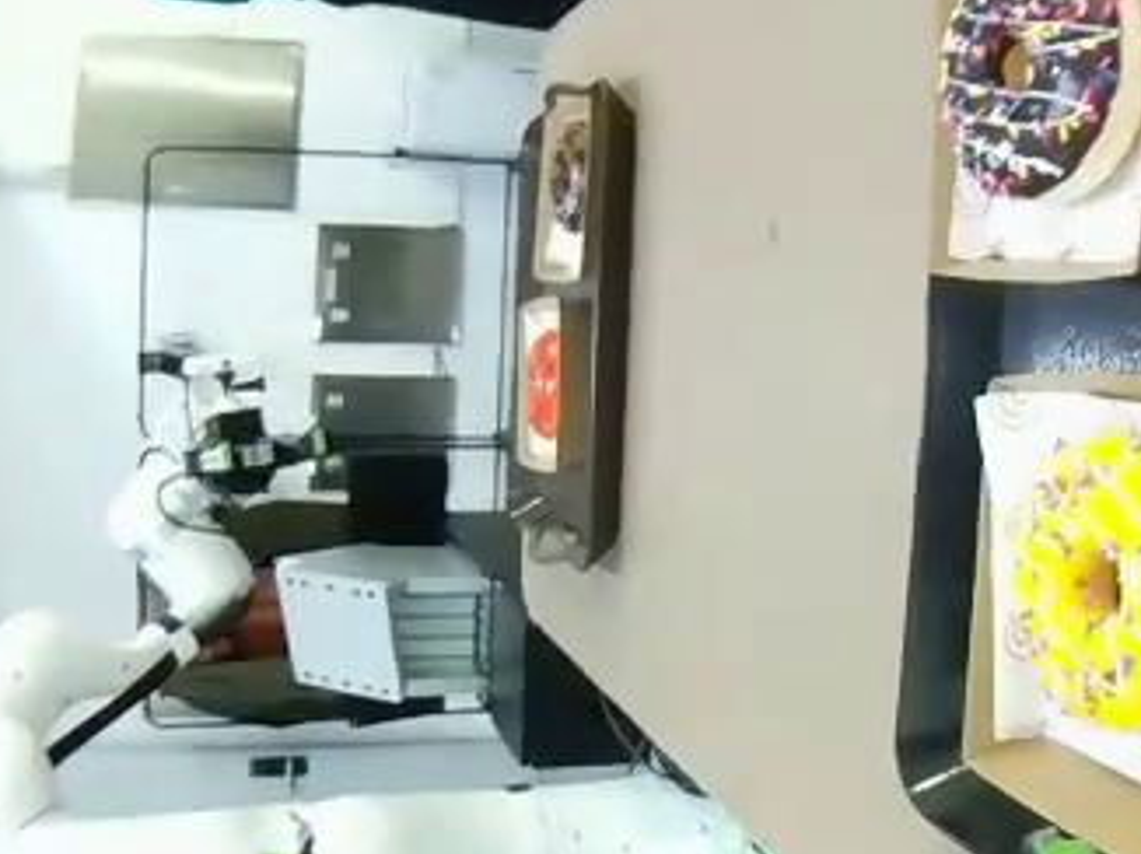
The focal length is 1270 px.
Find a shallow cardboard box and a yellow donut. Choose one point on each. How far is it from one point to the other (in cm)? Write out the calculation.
Shallow cardboard box: pixel (1055, 782), depth ≈ 41.5 cm
Yellow donut: pixel (1125, 547), depth ≈ 37.2 cm
Difference in the image plane ≈ 8.2 cm
Depth difference = 41.5 - 37.2 = 4.3 cm
Total distance = √(difference in the image plane² + depth difference²) = √(8.2² + 4.3²) = 9.3 cm
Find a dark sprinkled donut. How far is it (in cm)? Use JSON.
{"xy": [1034, 40], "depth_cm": 39.8}
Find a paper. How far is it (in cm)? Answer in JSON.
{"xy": [1027, 425], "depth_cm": 41.3}
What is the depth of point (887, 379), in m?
0.588
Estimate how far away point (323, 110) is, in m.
4.227
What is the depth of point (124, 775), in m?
4.309
